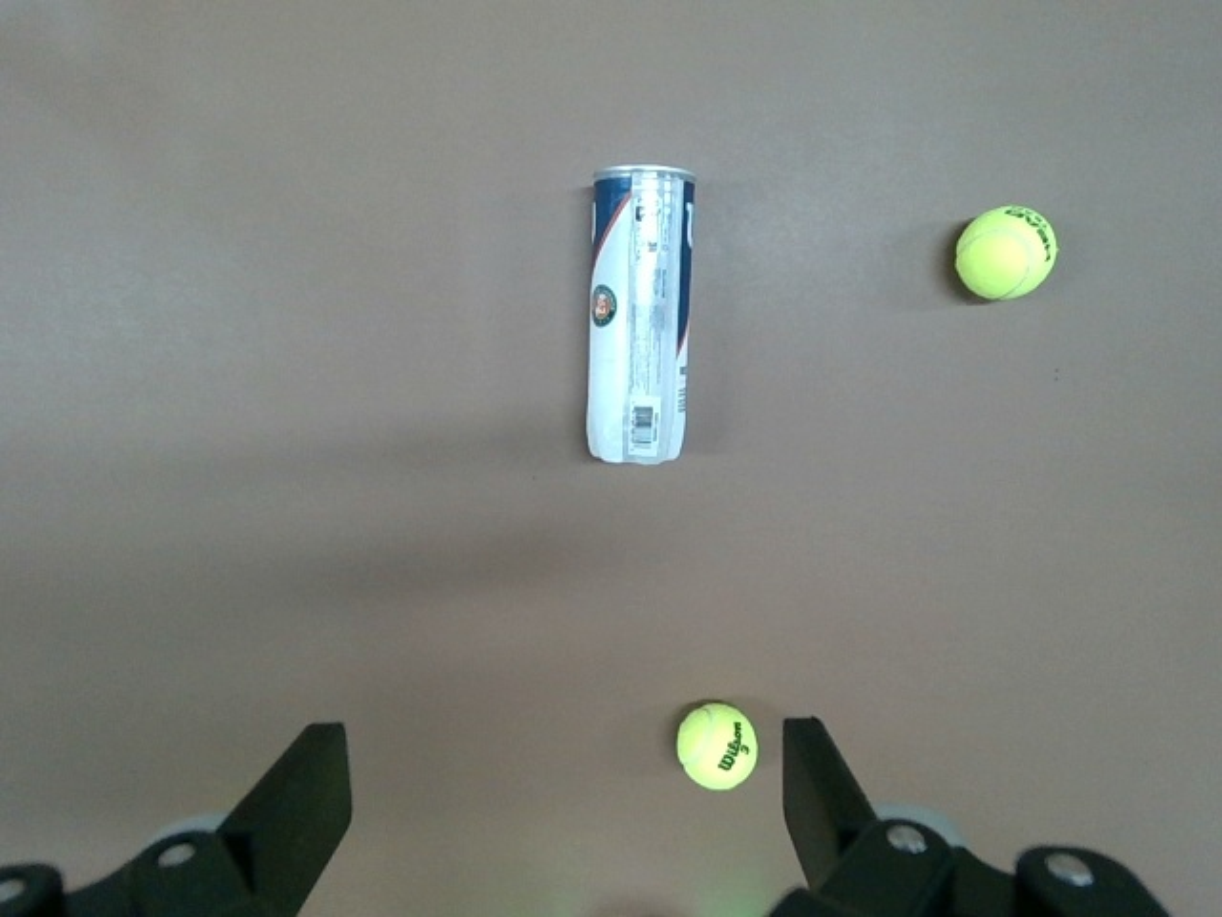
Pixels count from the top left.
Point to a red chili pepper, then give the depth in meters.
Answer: no red chili pepper visible
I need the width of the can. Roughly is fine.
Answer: 0.07 m
